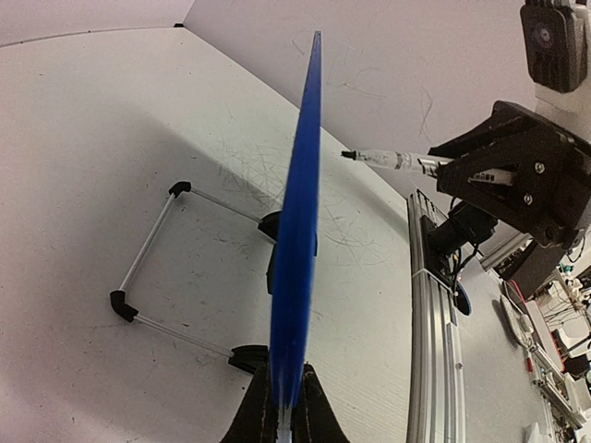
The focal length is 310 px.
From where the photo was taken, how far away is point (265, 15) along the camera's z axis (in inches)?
25.23

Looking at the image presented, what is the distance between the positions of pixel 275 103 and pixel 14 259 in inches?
22.41

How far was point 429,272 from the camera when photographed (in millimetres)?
503

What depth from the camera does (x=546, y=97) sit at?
13.6 cm

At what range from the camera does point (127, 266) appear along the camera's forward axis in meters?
0.230

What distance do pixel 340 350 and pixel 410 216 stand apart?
44.5 cm

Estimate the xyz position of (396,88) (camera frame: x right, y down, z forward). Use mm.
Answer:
(243, -285, 636)

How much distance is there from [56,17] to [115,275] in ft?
1.541

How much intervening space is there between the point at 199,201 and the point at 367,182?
41.0cm

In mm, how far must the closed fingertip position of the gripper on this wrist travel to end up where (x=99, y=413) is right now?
150

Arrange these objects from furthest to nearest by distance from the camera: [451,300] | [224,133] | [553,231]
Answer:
[451,300] → [224,133] → [553,231]

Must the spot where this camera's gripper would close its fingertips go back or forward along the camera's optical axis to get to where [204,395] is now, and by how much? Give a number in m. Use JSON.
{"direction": "forward", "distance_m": 0.104}

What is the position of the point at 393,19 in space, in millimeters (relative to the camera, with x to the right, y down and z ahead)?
(230, -424, 565)

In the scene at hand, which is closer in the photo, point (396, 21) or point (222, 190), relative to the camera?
point (222, 190)

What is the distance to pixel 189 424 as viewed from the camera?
176mm

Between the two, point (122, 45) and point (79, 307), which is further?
point (122, 45)

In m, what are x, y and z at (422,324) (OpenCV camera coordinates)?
(0.193, 0.156, 0.404)

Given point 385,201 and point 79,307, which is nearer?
point 79,307

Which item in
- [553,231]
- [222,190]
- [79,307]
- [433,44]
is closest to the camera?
[553,231]

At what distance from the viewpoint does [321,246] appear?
1.307 feet

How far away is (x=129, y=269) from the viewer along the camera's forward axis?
8.99 inches

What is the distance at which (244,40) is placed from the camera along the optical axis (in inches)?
27.07

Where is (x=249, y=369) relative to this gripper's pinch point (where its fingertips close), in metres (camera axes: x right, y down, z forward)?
(-0.030, 0.070, 0.134)

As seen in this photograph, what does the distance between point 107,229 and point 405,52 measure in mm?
656

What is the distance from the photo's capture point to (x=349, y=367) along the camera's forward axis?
290mm

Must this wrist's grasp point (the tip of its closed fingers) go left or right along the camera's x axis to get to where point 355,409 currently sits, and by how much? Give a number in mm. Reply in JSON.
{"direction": "right", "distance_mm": 64}

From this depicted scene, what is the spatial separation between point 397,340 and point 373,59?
57.0cm
